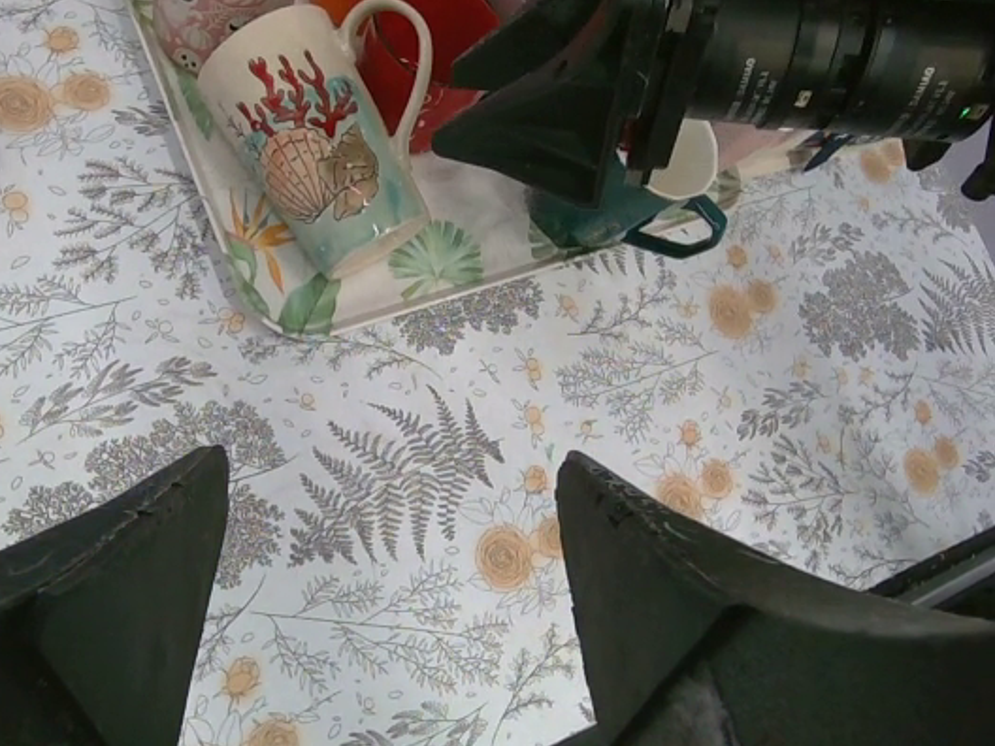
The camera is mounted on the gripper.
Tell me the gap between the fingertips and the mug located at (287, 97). ~0.314 meters
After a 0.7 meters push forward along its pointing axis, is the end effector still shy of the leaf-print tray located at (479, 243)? no
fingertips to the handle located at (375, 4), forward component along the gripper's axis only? ~0.350 meters
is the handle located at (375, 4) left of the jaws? yes
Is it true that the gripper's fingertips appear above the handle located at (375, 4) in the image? no
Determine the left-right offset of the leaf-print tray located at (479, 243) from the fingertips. right by 0.059 meters
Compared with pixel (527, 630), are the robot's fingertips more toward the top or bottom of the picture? top
